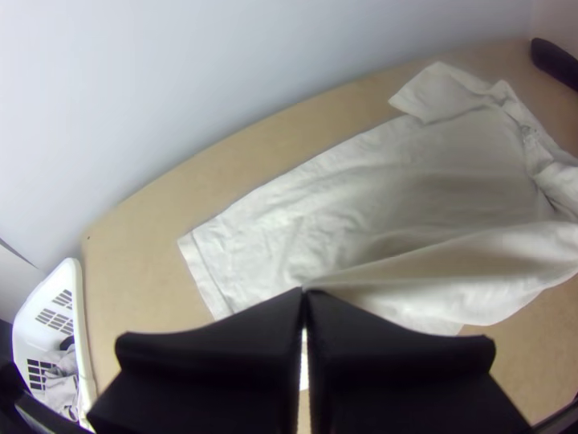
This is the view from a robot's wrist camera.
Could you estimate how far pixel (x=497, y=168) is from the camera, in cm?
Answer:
28
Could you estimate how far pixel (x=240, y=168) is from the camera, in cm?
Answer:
39
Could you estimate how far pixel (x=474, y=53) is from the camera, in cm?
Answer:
43
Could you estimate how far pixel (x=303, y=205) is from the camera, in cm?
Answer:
32
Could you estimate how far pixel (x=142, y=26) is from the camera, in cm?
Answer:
32
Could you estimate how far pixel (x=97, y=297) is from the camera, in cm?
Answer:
34
